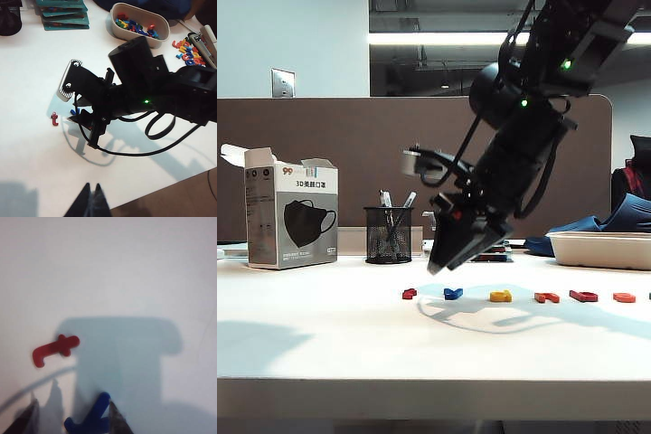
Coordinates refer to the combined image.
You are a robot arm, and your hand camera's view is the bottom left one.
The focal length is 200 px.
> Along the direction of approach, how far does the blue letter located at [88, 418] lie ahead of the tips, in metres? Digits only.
0.015
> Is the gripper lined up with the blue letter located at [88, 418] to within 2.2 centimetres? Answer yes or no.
No
